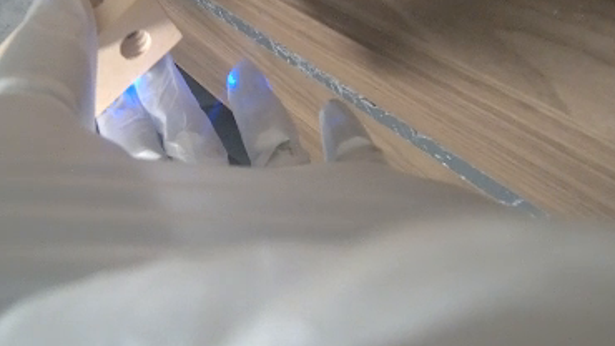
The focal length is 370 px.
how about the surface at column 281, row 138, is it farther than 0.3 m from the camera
No

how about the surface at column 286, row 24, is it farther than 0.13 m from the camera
Yes

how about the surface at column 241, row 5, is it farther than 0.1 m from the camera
Yes

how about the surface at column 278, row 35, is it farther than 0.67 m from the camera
No

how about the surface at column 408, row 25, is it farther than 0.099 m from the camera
Yes

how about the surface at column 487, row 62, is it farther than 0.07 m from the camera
Yes

